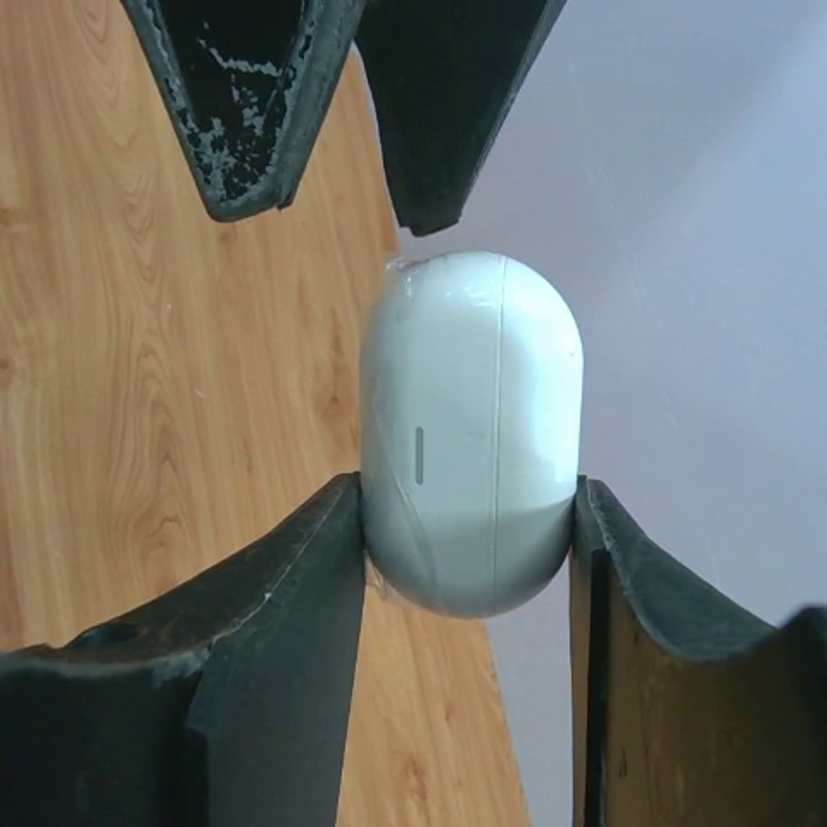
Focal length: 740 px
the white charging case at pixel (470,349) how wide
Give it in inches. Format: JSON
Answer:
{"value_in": 1.5}
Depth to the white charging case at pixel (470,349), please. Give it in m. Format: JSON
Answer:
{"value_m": 0.121}
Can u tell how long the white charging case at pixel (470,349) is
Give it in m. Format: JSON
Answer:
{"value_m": 0.063}
